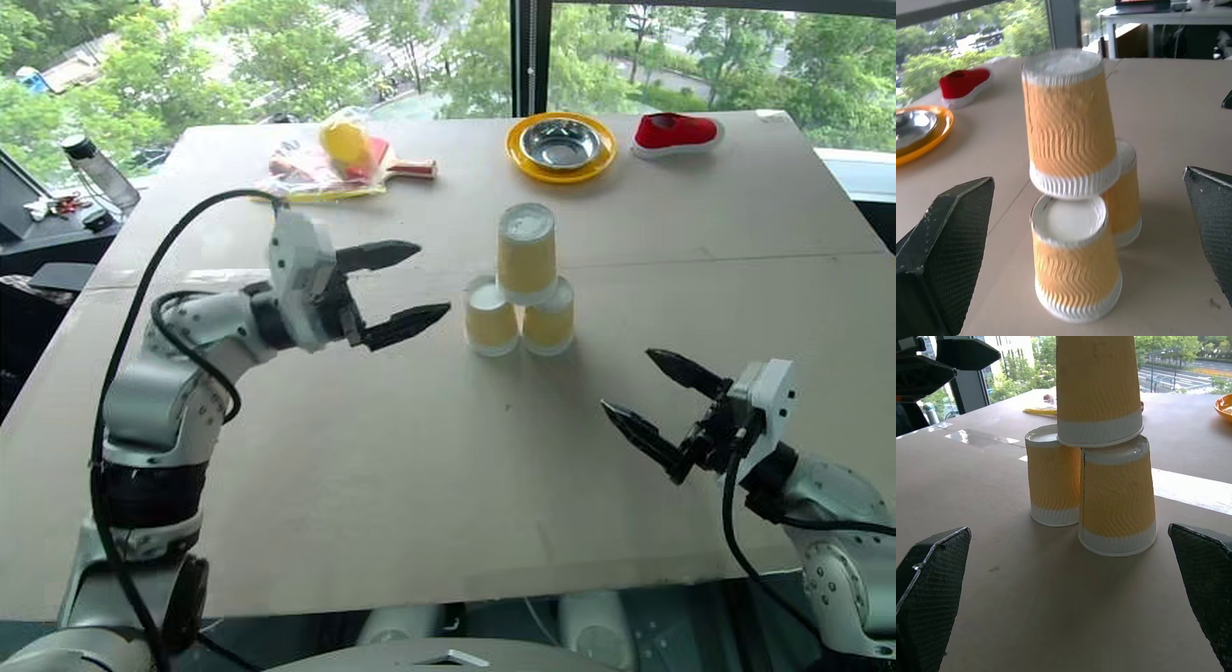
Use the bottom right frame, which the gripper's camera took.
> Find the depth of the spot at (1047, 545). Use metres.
0.254 metres.
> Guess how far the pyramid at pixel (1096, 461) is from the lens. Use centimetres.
20.6 centimetres.
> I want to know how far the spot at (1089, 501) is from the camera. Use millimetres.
227 millimetres.
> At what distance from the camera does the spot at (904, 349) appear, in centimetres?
22.7 centimetres.
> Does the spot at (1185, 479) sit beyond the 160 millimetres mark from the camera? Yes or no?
Yes.
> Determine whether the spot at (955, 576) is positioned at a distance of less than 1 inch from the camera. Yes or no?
No.
